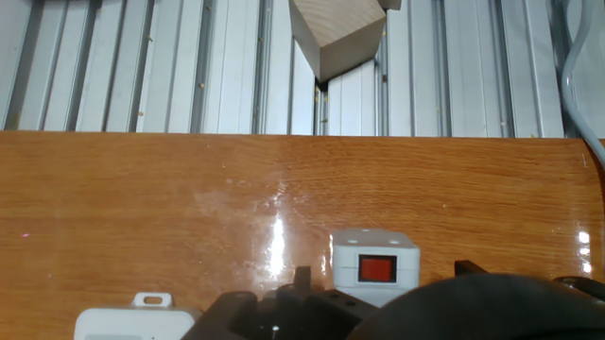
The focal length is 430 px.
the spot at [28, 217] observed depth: 29.7 cm.
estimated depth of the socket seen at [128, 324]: 24.6 cm.
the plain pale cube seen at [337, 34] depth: 27.8 cm.
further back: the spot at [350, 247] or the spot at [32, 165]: The spot at [32, 165].
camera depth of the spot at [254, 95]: 32.2 cm.
